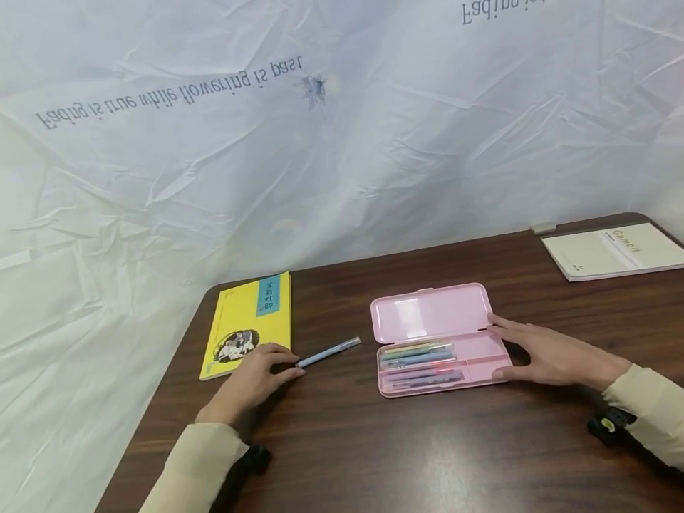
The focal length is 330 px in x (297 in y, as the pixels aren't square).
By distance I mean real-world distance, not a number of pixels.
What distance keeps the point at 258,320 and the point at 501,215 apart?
0.552 m

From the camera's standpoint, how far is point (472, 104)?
0.480 m

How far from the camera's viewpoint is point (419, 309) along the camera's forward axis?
54.3 cm

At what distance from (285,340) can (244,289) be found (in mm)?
217

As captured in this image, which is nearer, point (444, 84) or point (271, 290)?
point (444, 84)

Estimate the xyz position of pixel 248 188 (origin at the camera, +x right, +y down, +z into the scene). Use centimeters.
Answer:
(-16.5, -13.5, 61.8)

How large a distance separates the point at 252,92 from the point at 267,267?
427 mm

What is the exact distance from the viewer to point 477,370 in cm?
46.7

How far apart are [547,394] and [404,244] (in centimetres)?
41.8

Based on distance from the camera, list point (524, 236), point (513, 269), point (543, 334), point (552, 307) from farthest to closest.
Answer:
point (524, 236), point (513, 269), point (552, 307), point (543, 334)

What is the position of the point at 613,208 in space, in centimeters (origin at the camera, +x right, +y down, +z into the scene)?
(55.7, -10.9, 61.2)

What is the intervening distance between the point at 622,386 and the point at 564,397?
0.111m

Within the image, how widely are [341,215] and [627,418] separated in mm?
546

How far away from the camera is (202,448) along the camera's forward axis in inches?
16.84

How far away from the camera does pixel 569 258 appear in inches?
22.43

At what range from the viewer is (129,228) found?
2.159 feet

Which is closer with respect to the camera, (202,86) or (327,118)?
(202,86)

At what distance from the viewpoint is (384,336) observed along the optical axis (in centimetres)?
54.9

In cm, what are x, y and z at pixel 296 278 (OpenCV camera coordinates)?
(-10.3, 5.6, 78.3)

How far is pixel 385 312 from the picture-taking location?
1.836 ft

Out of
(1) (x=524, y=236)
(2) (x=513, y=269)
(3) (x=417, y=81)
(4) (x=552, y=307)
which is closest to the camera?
(3) (x=417, y=81)

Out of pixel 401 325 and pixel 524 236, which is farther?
pixel 524 236

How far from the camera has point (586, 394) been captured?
0.408 metres
